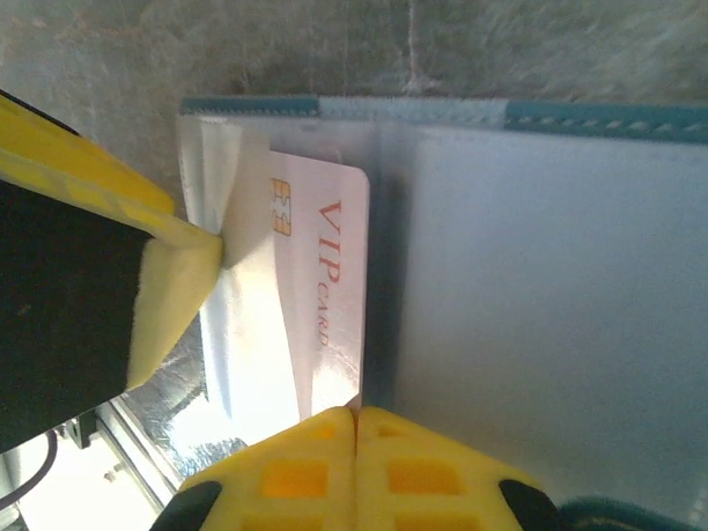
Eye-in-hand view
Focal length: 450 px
Seen from the camera, which is farther off, the surface at <679, 267> or the surface at <259, 230>? Tell me briefly.
My answer is the surface at <259, 230>.
Camera distance of the VIP card @ <318, 275>? In mm, please. Tell me briefly.
Maybe 85 millimeters.
If I'm looking through this camera, how far away is the surface at <236, 226>? In mm, please. Tell me briefly.
It's 104 millimeters away.
